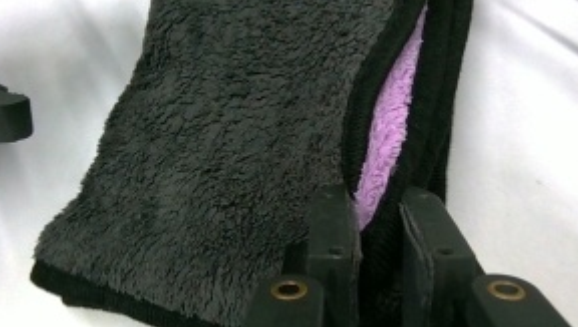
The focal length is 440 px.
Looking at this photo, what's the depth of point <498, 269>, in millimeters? Close to 129 millimeters.
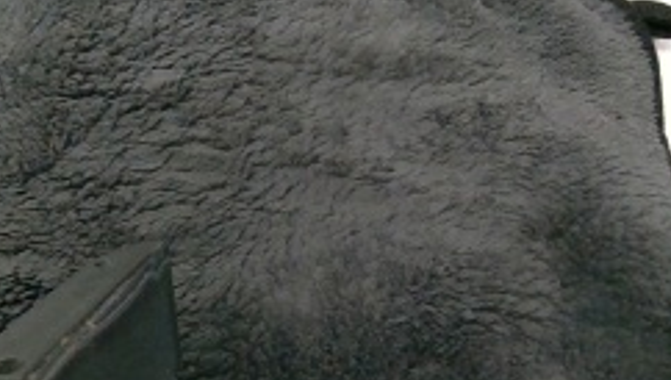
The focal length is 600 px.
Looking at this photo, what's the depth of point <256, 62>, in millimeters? Close to 157 millimeters.
